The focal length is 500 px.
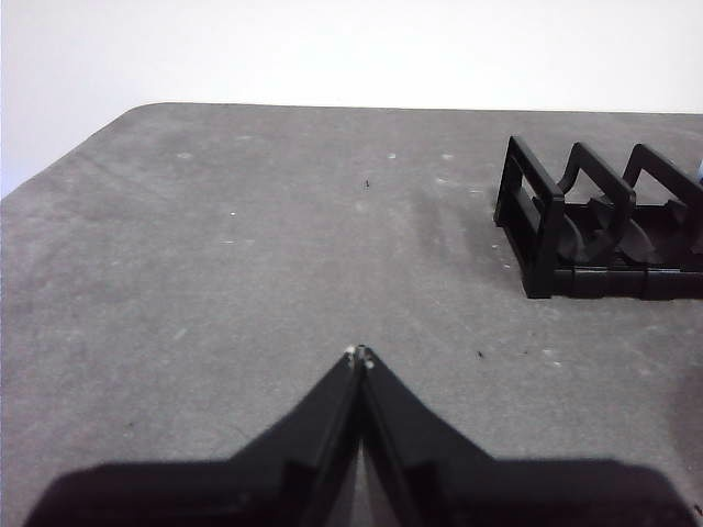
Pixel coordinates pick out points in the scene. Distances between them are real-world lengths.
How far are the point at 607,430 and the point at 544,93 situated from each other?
0.60 meters

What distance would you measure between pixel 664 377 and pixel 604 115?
1.784 feet

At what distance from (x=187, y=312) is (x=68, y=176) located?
0.28 meters

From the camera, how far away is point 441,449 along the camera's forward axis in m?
0.08

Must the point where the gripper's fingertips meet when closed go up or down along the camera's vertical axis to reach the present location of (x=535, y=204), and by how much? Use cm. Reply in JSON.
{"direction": "up", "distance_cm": 7.2}

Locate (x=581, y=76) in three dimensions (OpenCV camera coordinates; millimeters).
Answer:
(319, -271, 722)

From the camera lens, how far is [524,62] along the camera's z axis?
2.340 feet

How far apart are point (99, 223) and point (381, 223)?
0.795 ft

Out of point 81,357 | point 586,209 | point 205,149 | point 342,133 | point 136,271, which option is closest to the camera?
point 81,357

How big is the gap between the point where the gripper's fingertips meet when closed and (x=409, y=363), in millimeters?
168

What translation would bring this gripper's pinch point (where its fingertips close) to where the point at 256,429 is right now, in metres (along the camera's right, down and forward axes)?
(-0.052, 0.057, 0.120)

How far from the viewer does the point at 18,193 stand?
0.48 meters

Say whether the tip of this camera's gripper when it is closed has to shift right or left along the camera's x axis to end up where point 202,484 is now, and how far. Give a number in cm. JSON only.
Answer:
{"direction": "left", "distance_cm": 1.7}

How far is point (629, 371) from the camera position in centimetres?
29.4

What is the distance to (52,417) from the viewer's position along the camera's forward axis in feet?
0.84

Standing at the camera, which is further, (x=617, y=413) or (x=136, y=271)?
(x=136, y=271)

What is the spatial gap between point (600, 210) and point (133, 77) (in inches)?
25.67

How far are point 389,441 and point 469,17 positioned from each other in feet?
2.36

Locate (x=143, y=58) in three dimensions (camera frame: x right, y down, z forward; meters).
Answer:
(-0.307, -0.292, 0.711)

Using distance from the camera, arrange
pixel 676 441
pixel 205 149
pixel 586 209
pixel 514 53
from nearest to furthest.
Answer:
pixel 676 441 → pixel 586 209 → pixel 205 149 → pixel 514 53

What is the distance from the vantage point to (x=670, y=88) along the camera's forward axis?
0.73 meters

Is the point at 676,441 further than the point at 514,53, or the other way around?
the point at 514,53

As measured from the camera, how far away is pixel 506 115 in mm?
716

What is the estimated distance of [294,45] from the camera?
0.70 m

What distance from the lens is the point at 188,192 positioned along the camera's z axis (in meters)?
0.48

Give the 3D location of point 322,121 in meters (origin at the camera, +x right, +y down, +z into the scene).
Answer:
(-0.051, -0.195, 0.680)

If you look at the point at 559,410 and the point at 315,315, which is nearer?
the point at 559,410
